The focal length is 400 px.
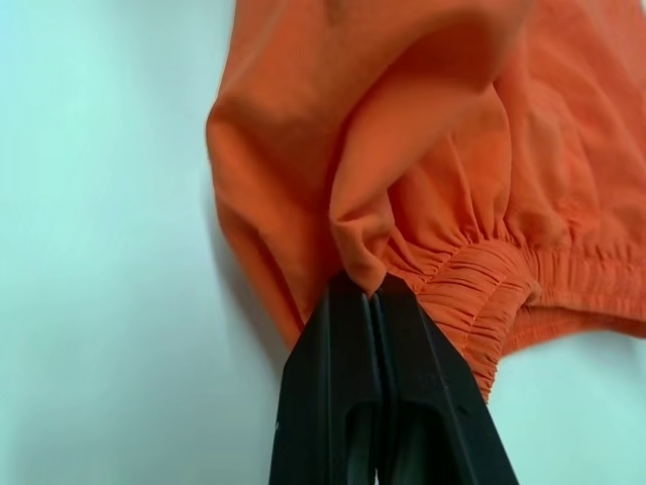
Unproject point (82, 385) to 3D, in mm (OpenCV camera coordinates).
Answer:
(-60, 37, 101)

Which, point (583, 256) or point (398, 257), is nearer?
point (398, 257)

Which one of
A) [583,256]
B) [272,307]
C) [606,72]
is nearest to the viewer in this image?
[272,307]

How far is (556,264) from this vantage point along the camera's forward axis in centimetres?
12.9

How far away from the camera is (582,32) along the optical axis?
17.1cm

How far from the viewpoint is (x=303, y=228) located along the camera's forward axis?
8.9cm

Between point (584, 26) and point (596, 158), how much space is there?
63mm

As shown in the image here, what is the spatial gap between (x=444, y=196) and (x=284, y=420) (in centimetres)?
7.6

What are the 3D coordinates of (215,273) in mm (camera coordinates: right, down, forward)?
(-30, 9, 118)

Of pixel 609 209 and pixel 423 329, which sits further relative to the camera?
pixel 609 209

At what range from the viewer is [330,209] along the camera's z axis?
0.252ft

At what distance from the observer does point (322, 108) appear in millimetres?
77

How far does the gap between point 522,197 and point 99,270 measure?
0.127 metres

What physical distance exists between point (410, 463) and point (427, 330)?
0.021 metres

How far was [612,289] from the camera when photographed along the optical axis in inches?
5.34

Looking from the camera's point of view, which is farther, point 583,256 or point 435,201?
point 583,256

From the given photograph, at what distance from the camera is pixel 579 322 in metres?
0.140

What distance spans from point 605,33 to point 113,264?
218 millimetres

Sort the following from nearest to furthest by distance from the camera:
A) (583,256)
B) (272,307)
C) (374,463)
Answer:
(374,463)
(272,307)
(583,256)

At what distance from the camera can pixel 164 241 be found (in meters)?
0.115

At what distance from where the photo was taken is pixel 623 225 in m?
0.146

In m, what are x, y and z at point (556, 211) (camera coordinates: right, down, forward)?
(0.081, -0.010, 0.135)

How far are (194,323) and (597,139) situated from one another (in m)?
0.166
